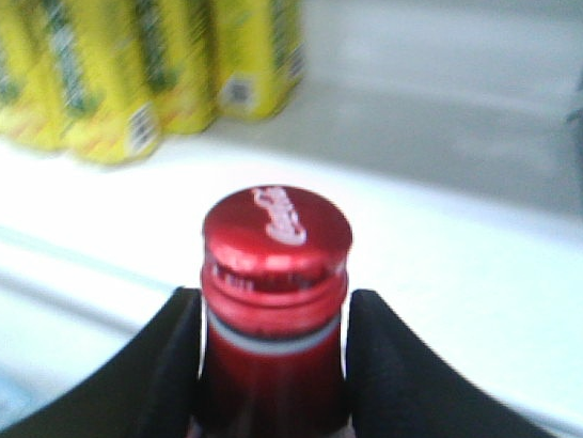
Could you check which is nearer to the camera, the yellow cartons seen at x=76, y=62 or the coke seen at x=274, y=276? Between the yellow cartons seen at x=76, y=62 and the coke seen at x=274, y=276, the one closer to the camera is the coke.
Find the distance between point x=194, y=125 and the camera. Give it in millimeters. The depth of point x=194, y=125 is 443 millimeters.
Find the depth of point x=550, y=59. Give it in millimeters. Seen from the camera, point x=550, y=59 lies at a depth of 479 millimeters.
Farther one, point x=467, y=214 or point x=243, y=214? Measured from the camera, the farther of point x=467, y=214 and point x=243, y=214 is point x=467, y=214.
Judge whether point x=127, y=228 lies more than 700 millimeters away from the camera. Nope
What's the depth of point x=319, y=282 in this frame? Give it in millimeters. Point x=319, y=282 sits 94 millimeters from the camera.
